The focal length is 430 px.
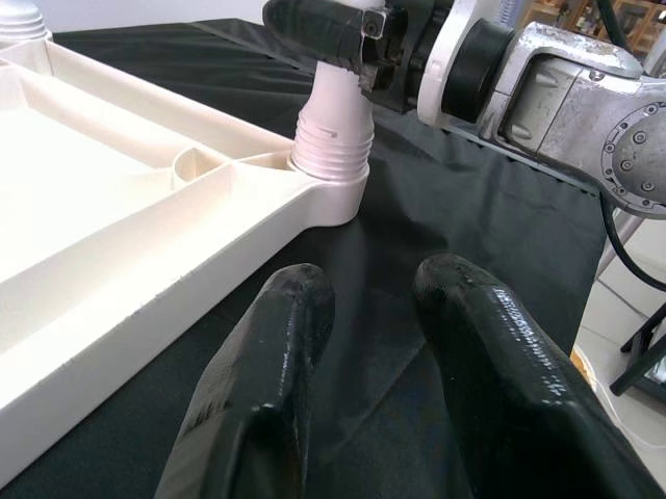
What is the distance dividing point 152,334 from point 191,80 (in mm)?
324

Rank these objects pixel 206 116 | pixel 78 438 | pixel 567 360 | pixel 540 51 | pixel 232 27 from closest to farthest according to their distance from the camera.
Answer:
1. pixel 567 360
2. pixel 78 438
3. pixel 540 51
4. pixel 206 116
5. pixel 232 27

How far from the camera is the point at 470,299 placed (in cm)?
7.4

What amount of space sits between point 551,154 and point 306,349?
7.28 inches

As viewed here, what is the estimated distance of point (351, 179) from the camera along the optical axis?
0.871 ft

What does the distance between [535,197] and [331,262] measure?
0.224 meters

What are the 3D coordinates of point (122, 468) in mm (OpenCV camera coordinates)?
(-73, 73, 142)

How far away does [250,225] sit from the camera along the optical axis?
0.683ft

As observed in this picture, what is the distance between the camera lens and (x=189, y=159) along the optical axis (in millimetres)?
271

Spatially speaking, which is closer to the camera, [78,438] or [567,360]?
[567,360]

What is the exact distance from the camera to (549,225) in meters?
0.341

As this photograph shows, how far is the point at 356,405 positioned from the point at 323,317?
0.105 meters

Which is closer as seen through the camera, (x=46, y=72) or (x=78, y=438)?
(x=78, y=438)

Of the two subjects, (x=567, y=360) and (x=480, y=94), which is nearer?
(x=567, y=360)

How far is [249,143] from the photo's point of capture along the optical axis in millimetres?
297

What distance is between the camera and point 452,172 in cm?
37.9

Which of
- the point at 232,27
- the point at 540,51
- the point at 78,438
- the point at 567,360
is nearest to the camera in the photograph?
the point at 567,360

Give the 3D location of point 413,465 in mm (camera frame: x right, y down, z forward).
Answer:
(28, 81, 161)

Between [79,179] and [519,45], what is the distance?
252mm

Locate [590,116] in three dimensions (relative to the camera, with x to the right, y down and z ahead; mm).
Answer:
(113, -61, 190)

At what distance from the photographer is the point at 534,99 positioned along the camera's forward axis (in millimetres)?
199

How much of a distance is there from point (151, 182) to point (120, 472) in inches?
6.32

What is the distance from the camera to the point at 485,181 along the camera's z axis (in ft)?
1.242
